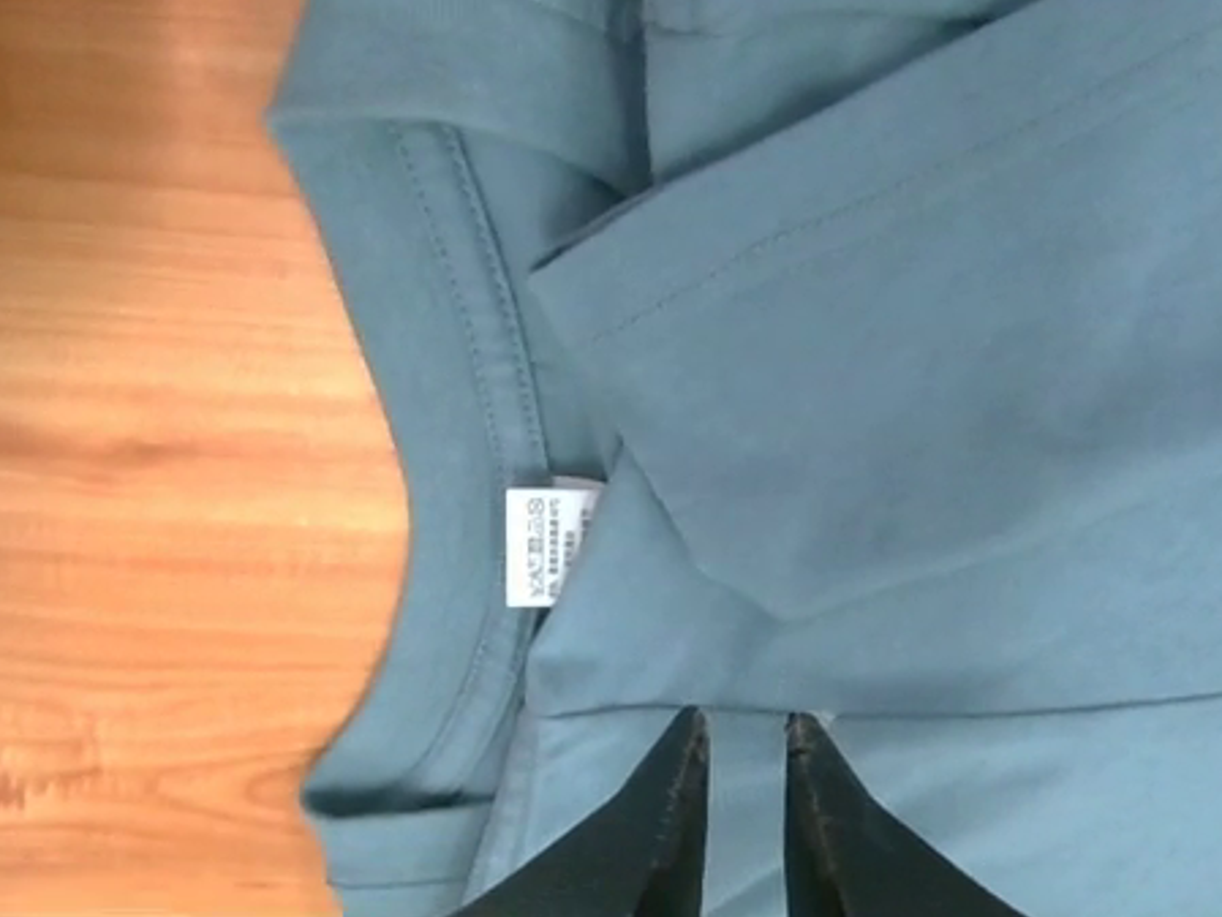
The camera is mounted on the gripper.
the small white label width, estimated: 0.6 inches
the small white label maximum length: 0.9 inches
